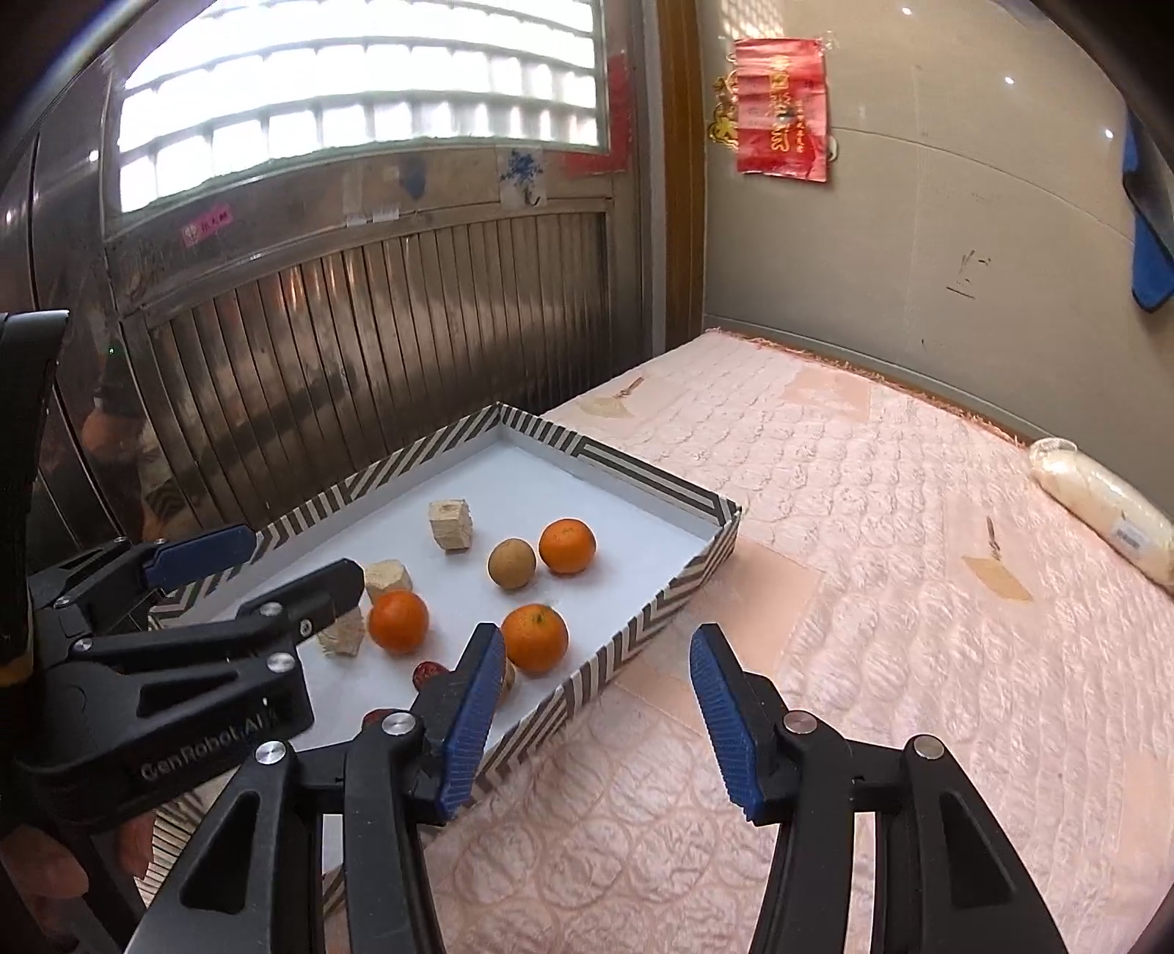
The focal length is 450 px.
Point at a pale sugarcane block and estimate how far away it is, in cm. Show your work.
Position in the image: (450, 518)
Opposite edges: (448, 500), (452, 549)
Apparent span = √((452 − 448)² + (549 − 500)²) = 49 px
Real span ≈ 3.1 cm
Depth = focal length × real span ÷ apparent span = 450 × 3.1 ÷ 49 = 28.5 cm
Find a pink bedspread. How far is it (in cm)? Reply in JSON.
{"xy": [866, 588], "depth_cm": 24.2}
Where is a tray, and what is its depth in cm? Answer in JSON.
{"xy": [523, 472], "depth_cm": 34.5}
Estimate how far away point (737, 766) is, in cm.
7.4
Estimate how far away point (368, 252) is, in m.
0.34
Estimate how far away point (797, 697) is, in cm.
19.2
